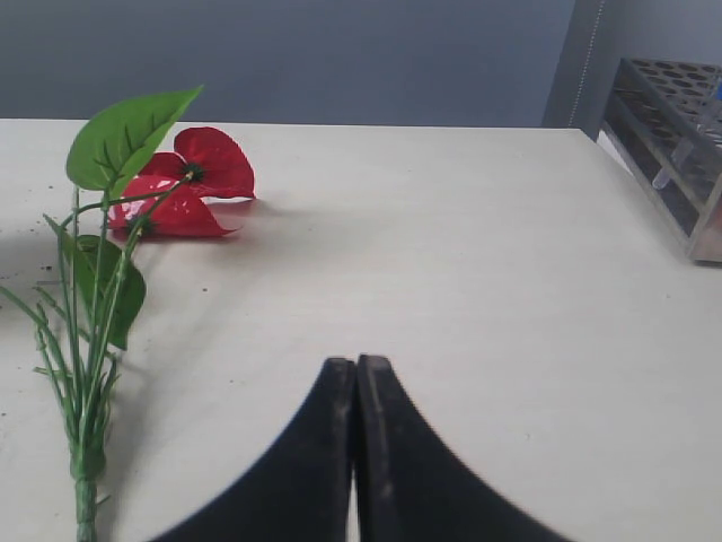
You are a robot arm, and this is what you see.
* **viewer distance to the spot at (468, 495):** 68 millimetres.
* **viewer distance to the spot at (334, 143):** 638 millimetres.
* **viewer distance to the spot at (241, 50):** 908 millimetres.
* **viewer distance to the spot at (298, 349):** 369 millimetres.
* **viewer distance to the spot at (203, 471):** 294 millimetres.
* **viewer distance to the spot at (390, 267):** 449 millimetres.
